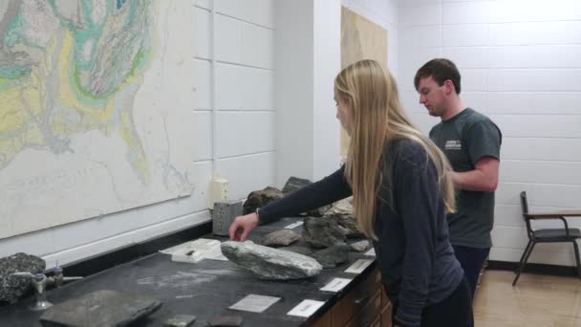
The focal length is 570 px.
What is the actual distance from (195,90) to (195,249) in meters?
0.71

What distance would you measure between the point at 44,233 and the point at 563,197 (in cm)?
462

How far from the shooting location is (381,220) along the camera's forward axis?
5.53ft

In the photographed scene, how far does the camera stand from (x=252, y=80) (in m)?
2.96

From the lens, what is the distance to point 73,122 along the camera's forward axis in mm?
1843

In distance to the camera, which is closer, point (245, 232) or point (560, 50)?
point (245, 232)

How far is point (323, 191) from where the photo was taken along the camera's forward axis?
2.05 meters

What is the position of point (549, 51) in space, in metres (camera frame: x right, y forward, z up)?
(2.32, 5.05, 1.00)

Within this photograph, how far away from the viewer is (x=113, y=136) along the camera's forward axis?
2000mm

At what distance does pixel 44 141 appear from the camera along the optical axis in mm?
1742

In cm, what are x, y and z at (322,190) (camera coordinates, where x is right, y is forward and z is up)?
(12, 205, -10)

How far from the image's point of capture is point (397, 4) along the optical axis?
5500 millimetres

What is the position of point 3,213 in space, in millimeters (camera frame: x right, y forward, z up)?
(-822, 1620, -144)

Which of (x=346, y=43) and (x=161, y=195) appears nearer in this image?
(x=161, y=195)

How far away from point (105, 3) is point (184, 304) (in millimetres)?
1062

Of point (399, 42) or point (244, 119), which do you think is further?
point (399, 42)

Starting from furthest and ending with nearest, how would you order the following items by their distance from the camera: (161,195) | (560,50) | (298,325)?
(560,50), (161,195), (298,325)

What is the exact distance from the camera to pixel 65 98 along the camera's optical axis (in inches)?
71.1

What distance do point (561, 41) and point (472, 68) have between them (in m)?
0.78

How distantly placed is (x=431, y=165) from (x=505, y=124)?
12.9 feet

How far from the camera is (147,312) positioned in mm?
1434

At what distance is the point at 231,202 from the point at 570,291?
11.3 feet

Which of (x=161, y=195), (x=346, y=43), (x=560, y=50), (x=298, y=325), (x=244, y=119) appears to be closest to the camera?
(x=298, y=325)
